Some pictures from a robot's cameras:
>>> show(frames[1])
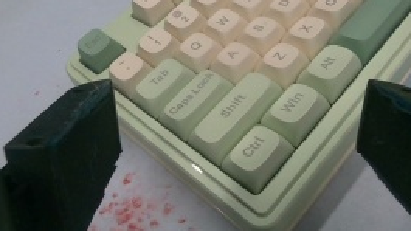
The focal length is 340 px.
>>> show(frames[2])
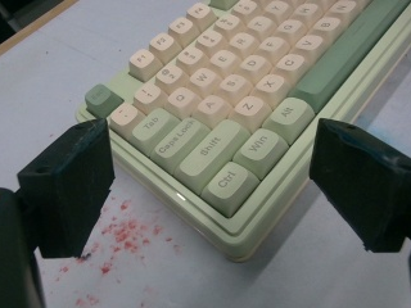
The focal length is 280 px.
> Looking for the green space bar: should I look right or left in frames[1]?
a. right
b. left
a. right
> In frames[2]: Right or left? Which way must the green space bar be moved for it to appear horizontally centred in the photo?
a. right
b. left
b. left
